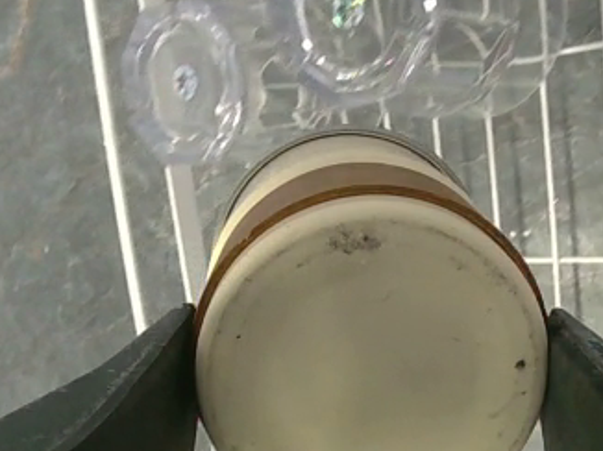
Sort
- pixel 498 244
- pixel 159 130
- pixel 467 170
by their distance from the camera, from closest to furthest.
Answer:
1. pixel 498 244
2. pixel 159 130
3. pixel 467 170

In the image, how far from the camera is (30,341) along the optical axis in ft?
2.240

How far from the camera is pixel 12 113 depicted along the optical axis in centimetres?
62.8

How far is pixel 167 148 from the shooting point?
30.7cm

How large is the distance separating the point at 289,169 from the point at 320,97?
10.4 centimetres

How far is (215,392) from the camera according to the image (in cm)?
12.8

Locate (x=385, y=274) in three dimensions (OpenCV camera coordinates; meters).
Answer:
(0.014, 0.008, 0.121)

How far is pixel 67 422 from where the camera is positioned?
0.091 meters

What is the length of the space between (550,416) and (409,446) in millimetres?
26

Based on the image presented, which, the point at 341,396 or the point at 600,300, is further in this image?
the point at 600,300

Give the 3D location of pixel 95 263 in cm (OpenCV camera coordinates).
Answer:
(-16.2, 3.1, 59.2)

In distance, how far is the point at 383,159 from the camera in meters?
0.147

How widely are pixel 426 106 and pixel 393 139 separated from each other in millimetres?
85

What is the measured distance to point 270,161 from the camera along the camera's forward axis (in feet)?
0.557

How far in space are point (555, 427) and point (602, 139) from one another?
8.92 inches

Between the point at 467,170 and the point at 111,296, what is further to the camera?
the point at 111,296

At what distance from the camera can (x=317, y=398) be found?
0.419 feet

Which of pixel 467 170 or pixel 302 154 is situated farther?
pixel 467 170

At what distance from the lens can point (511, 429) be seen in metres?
0.128

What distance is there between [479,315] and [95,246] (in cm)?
50.3

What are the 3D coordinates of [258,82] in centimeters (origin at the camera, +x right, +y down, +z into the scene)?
(-1.6, -5.5, 28.3)

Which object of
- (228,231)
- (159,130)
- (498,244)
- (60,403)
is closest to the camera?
(60,403)

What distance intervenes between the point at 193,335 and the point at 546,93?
250mm
